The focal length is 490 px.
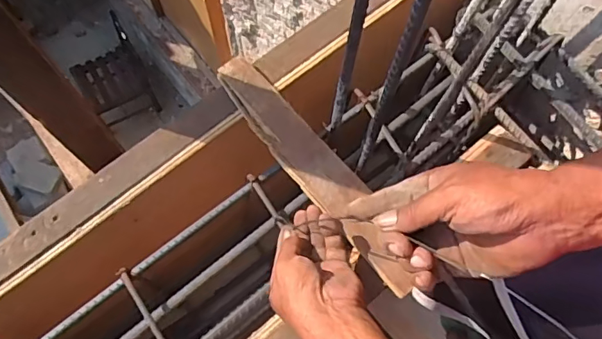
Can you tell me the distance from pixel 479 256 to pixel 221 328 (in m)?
0.309

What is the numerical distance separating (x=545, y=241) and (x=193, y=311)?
0.682m

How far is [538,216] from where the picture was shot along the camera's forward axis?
0.334 metres

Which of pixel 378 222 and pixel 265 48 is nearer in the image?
pixel 378 222

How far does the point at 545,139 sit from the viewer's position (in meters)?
0.818

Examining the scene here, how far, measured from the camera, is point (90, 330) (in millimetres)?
769

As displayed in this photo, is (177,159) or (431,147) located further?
(431,147)

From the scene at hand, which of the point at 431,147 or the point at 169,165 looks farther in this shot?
the point at 431,147

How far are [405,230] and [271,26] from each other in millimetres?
1306

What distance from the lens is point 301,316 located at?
1.343 feet

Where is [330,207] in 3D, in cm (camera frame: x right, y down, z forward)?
(3.2, 4.2, 53.4)

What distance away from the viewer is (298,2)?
1.300 meters

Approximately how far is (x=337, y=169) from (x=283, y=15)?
0.993 meters

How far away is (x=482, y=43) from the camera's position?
1.404ft

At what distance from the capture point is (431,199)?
358mm

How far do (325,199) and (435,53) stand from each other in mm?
274

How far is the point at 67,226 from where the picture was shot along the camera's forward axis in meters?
0.536

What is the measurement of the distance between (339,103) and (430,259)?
0.745ft

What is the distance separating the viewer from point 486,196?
33.7cm

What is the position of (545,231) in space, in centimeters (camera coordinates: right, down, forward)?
(16.8, 4.3, 33.6)

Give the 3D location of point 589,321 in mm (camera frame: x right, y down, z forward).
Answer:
(250, 131, 421)

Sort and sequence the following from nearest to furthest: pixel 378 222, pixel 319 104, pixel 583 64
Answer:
pixel 378 222
pixel 583 64
pixel 319 104

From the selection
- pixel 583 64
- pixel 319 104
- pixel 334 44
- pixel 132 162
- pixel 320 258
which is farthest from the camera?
pixel 319 104
